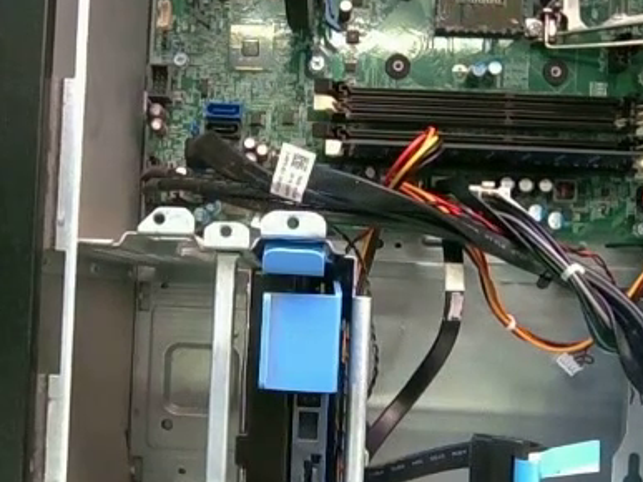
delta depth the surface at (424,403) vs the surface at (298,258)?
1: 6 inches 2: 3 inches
1
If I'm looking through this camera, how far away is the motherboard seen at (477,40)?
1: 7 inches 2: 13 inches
2
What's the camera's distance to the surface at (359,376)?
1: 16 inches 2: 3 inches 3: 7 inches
3
